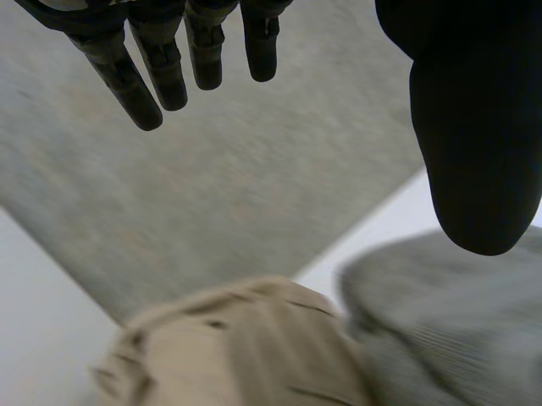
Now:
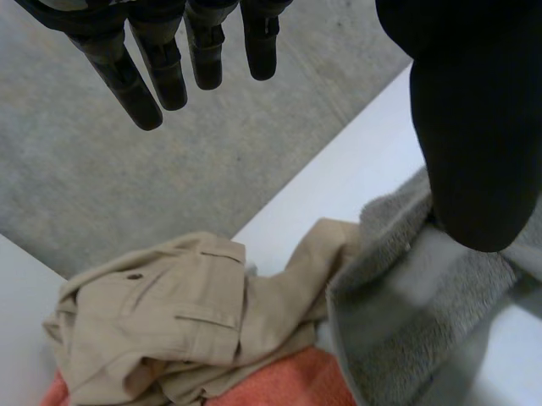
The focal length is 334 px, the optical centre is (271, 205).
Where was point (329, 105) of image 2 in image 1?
[401, 152]
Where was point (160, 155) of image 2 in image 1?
[223, 185]
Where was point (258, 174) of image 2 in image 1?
[320, 217]
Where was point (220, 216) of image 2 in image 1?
[275, 257]
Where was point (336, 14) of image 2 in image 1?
hidden
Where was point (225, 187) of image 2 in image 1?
[285, 227]
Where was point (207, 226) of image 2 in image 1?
[260, 267]
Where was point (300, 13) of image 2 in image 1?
[381, 58]
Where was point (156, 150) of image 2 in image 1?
[219, 180]
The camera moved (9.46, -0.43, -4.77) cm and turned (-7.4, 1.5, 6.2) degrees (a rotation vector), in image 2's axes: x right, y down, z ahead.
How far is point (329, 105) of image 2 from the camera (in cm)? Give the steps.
In image 1: (401, 152)
Lens distortion: small
With the camera's turn undone = (401, 152) rotated by (7.4, -1.5, -6.2) degrees = (386, 94)
Disparity in x = 386 - 329 = 57 px
Pixels from centre = 386 - 271 = 115 px
Depth = (focal length * move right - pixels from centre * move ahead) / disparity = (334 * 9.46 - 115 * (-4.77)) / 57 = (3159.64 - (-548.55)) / 57 = 3708.19 / 57 = 65.1 cm
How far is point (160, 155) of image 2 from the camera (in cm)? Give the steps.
In image 1: (223, 185)
Lens distortion: small
With the camera's turn undone = (223, 185) rotated by (7.4, -1.5, -6.2) degrees = (209, 147)
Disparity in x = 209 - 160 = 49 px
Pixels from centre = 209 - 271 = -62 px
Depth = (focal length * move right - pixels from centre * move ahead) / disparity = (334 * 9.46 - (-62) * (-4.77)) / 49 = (3159.64 - 295.74) / 49 = 2863.9 / 49 = 58.4 cm
